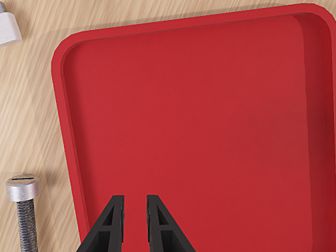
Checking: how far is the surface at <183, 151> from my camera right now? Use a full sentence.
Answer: The depth of the surface at <183, 151> is 9 inches.
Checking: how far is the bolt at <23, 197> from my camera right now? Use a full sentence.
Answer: The depth of the bolt at <23, 197> is 8 inches.
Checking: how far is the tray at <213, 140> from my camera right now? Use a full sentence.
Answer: The depth of the tray at <213, 140> is 9 inches.
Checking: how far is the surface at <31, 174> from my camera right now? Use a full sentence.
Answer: The depth of the surface at <31, 174> is 8 inches.
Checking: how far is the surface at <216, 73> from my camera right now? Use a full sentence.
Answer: The depth of the surface at <216, 73> is 9 inches.
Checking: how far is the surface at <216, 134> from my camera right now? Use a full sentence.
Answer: The depth of the surface at <216, 134> is 9 inches.
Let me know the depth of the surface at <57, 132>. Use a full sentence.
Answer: The distance from the camera to the surface at <57, 132> comes out to 8 inches.
